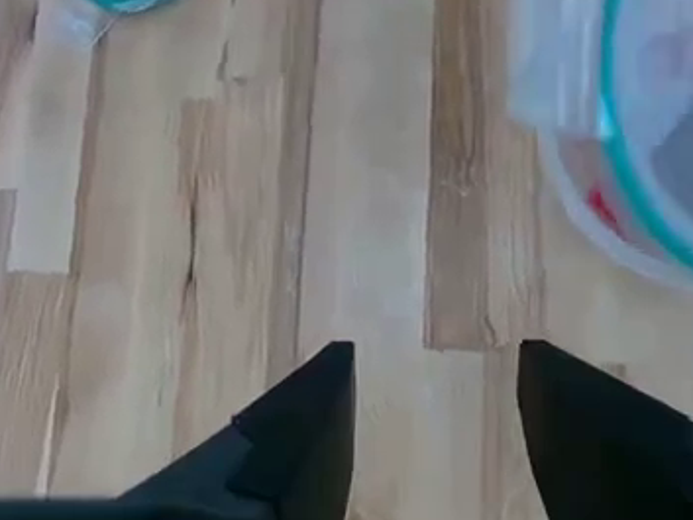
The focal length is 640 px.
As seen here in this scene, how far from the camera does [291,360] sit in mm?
346

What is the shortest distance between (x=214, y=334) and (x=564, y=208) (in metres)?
0.202

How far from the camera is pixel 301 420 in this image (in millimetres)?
75

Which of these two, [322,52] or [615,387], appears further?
[322,52]

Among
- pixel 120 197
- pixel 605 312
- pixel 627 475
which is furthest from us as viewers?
pixel 120 197

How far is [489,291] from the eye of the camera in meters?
0.329

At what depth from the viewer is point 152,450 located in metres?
0.354

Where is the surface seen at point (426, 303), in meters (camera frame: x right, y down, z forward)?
(0.043, 0.023, 0.335)

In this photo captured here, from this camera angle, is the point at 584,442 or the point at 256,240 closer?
the point at 584,442

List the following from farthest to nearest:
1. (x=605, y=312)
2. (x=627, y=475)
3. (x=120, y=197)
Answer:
(x=120, y=197)
(x=605, y=312)
(x=627, y=475)

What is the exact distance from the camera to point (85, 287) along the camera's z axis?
0.383 metres

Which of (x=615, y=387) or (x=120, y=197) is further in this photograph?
(x=120, y=197)

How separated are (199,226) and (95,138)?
9.3cm

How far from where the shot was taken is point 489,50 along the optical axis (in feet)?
1.159

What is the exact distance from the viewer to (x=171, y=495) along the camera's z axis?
59 millimetres

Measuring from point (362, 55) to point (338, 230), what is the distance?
4.10 inches

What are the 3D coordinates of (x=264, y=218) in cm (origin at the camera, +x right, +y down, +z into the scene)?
(-4.6, -2.3, 36.5)

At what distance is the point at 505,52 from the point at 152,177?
21.8 cm

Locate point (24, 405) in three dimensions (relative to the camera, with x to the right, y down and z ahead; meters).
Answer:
(-0.186, 0.084, 0.378)

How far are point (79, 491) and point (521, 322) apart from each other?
0.850ft

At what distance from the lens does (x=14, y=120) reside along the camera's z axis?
0.417 metres

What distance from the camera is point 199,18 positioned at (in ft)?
1.306

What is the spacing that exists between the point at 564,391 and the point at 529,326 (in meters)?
0.247
